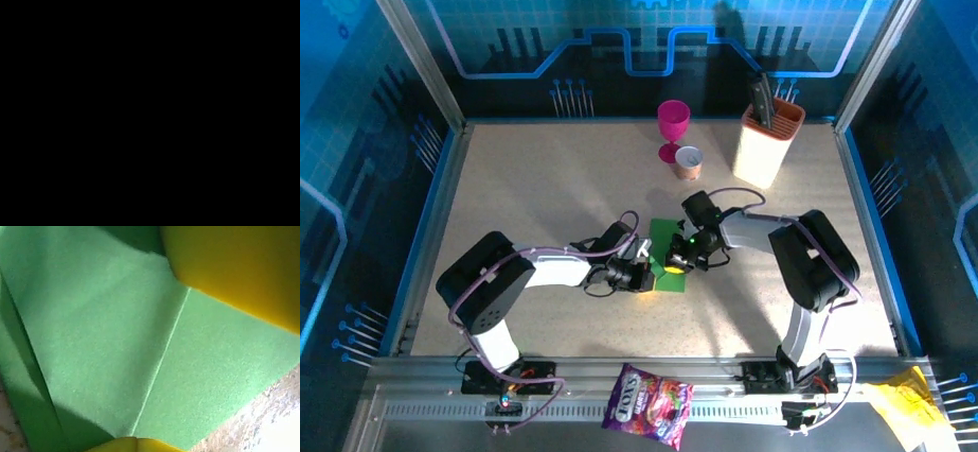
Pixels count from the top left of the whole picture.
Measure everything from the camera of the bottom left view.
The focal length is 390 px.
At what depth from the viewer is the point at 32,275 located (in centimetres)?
7.0

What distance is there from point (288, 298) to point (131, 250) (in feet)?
0.113

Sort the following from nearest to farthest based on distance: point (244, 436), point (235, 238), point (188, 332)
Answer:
point (235, 238), point (188, 332), point (244, 436)

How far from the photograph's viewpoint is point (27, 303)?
70mm

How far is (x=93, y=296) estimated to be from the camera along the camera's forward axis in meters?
0.079

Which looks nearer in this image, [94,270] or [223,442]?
[94,270]

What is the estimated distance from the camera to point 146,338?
9.0 centimetres

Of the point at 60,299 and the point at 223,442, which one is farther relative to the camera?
the point at 223,442

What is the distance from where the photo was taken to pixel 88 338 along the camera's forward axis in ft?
0.264

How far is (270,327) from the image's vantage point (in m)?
0.121

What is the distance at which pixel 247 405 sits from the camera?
12.3 centimetres

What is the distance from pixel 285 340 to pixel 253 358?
0.054 ft

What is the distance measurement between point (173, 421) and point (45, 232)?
0.189 ft

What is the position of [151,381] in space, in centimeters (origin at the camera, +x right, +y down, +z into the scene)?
(0.0, 1.0, 9.4)

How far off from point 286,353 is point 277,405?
1.8 centimetres

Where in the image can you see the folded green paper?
(111,308)

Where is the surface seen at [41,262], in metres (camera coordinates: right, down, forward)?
(-0.020, -0.014, 0.070)

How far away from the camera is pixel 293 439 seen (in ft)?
0.474
